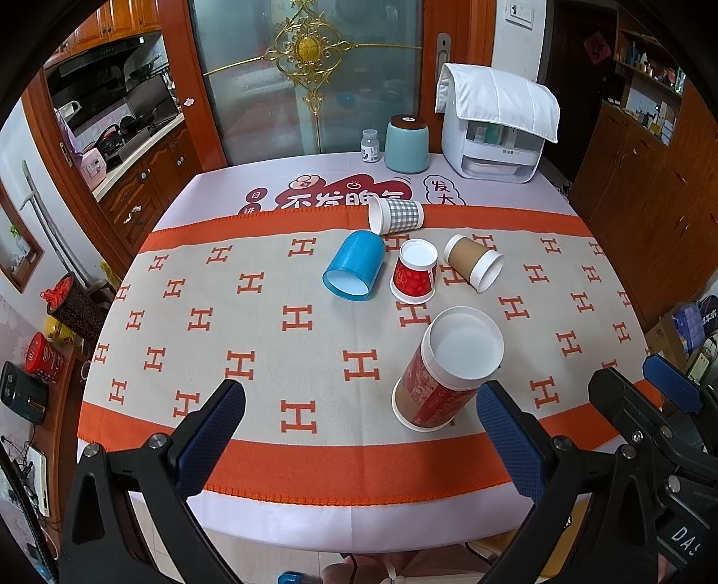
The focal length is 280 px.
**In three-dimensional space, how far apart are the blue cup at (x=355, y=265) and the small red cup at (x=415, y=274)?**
approx. 0.087 m

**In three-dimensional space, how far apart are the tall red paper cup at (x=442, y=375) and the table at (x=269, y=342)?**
approx. 0.281 m

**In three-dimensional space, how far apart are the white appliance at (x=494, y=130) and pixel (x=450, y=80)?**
approx. 0.173 m

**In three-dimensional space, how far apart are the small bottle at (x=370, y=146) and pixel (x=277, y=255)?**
approx. 0.410 m

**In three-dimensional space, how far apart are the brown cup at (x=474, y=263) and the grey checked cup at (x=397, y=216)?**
approx. 0.160 m

